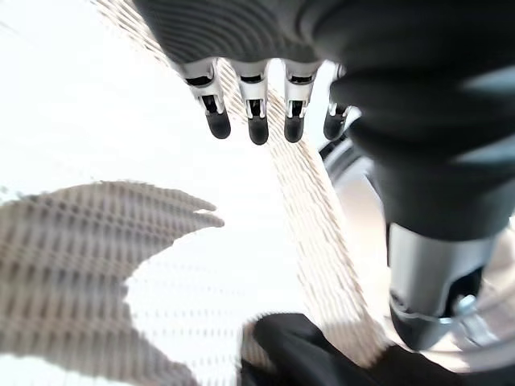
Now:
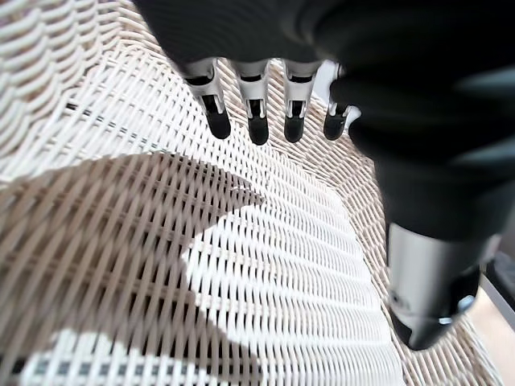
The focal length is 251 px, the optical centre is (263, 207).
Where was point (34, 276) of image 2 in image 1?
out of view
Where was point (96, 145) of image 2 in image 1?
[11, 52]
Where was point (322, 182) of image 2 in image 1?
hidden
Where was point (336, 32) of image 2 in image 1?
on the gripper
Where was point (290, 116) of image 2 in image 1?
on the gripper
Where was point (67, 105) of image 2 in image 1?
out of view
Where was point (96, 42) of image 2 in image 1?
out of view
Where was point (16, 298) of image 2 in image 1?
out of view
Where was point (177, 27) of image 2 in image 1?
on the gripper
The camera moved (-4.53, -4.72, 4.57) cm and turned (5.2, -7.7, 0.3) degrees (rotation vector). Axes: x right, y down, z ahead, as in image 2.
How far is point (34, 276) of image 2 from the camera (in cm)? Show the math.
In image 1: out of view, so can't triangulate
Depth ≈ 8.9 cm
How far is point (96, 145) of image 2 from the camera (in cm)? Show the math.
In image 1: (11, 52)
Lens distortion: small
With the camera's turn undone = (11, 52) rotated by (-5.2, 7.7, -0.3) degrees = (80, 97)
Parallax in y = 97 - 145 = -48 px
Pixels from centre = 97 - 207 = -110 px
Depth = (focal length * move down - pixels from centre * move ahead) / parallax = (251 * (-4.72) - (-110) * 4.57) / (-48) = (-1184.72 - (-502.7)) / (-48) = -682.02 / (-48) = 14.2 cm
